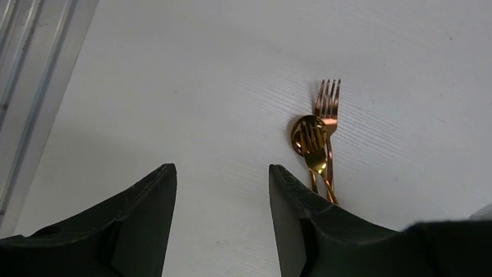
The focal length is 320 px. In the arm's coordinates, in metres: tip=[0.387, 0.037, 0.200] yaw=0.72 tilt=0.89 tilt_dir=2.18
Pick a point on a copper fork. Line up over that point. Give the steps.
Copper fork: pixel (327, 103)
Where the gripper would land: (204, 150)
Gap right in the image ≈ 0.131 m
Gap up in the image ≈ 0.050 m
Image right, in the arm's axes = (cos(yaw), sin(yaw)) = (cos(0.72), sin(0.72)) = (0.752, 0.659)
Image up, in the arm's axes = (-sin(yaw), cos(yaw)) = (-0.659, 0.752)
Move = gap right · image right + gap up · image up = 0.131 · (0.752, 0.659) + 0.050 · (-0.659, 0.752) = (0.066, 0.124) m
Goal = tip + move = (0.387, 0.037) + (0.066, 0.124) = (0.453, 0.161) m
Distance to move = √(0.066² + 0.124²) = 0.140 m
Lined up before moving (within 0.02 m)? 0.140 ≥ 0.02, so no
